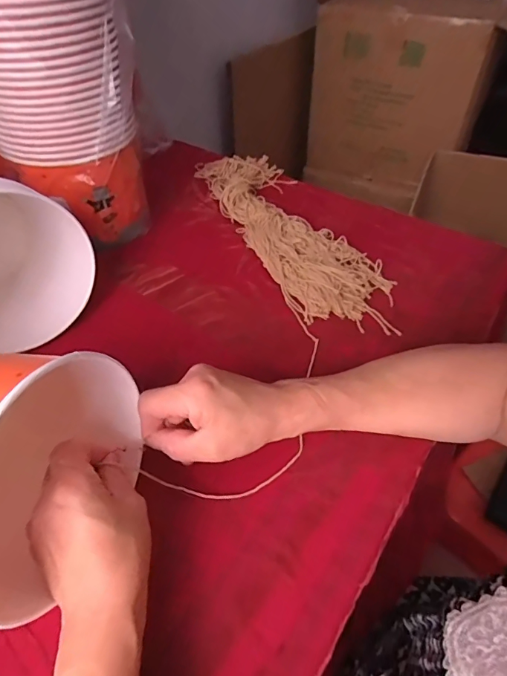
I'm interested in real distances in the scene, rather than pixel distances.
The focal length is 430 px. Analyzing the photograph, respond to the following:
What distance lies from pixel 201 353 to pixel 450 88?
42.53 inches

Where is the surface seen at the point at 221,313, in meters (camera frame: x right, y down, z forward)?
(-0.037, -0.029, 0.493)

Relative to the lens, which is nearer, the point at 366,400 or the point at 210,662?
the point at 210,662

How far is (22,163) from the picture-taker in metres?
0.473

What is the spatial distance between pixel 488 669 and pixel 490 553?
0.482 m

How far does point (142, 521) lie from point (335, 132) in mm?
1356

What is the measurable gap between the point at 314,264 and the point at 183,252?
0.178 metres

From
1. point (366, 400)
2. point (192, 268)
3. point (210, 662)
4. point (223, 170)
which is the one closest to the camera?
point (210, 662)

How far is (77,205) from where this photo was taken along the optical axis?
52.0cm

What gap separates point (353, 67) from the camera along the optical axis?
1159mm

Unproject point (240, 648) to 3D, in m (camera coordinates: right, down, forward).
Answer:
(-0.009, 0.203, 0.279)

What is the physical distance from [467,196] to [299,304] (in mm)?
814

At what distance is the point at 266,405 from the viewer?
330 millimetres

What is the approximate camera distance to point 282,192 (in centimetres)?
67.8

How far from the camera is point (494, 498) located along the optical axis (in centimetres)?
64.9

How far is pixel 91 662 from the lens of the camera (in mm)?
228

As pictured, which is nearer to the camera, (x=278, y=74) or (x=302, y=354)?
(x=302, y=354)

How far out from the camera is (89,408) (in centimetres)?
34.5

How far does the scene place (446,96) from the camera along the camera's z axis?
3.692 ft

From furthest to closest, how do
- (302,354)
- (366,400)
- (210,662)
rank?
(302,354)
(366,400)
(210,662)

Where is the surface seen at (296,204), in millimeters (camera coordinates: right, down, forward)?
(66, -206, 658)

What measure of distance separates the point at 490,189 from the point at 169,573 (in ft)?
3.653

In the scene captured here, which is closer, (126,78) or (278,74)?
(126,78)
